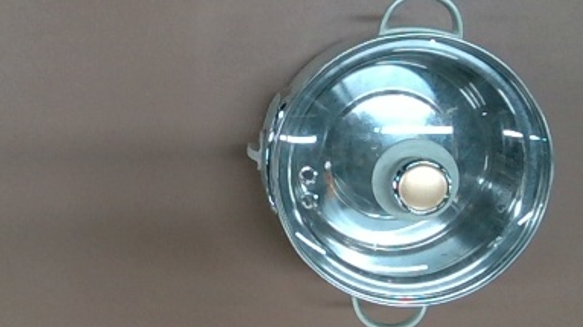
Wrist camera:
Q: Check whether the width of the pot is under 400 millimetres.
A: yes
